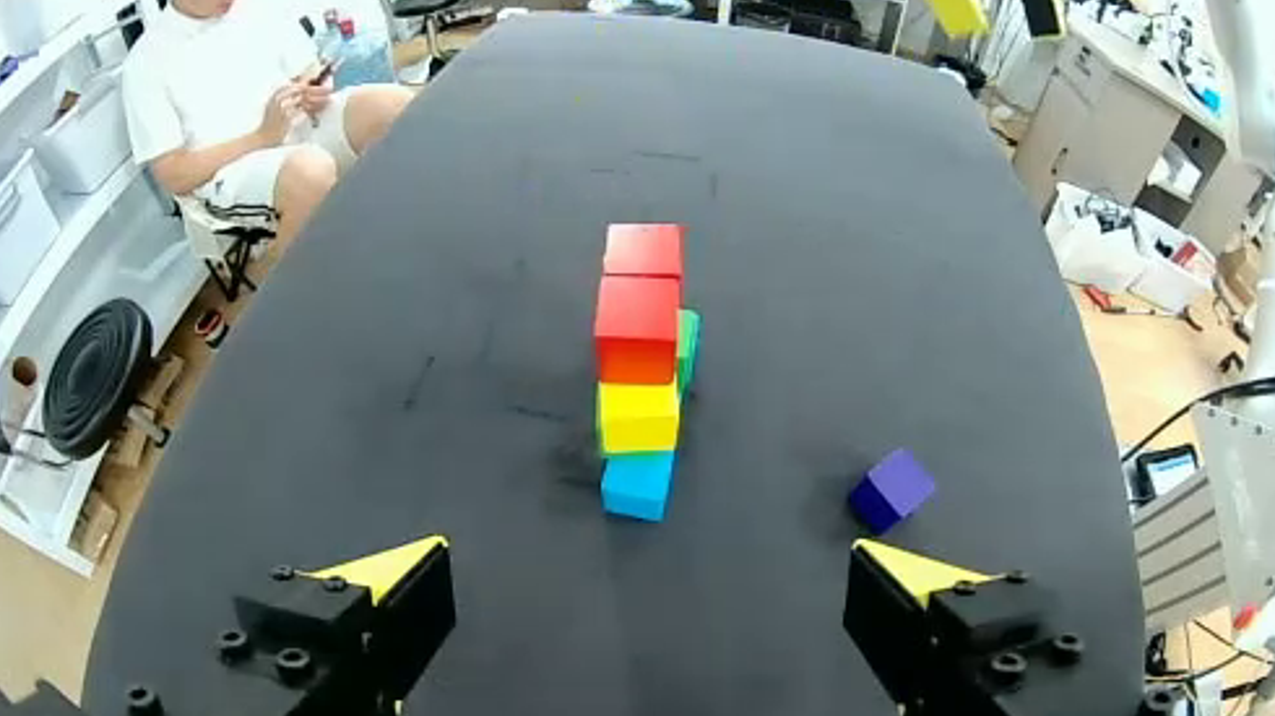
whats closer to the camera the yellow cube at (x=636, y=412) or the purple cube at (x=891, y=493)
It's the yellow cube.
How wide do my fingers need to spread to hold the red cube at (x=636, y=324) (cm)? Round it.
I'd say 3 cm.
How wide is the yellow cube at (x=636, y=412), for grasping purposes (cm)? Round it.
3 cm wide.
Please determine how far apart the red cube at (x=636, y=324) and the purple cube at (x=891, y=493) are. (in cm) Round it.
About 16 cm.
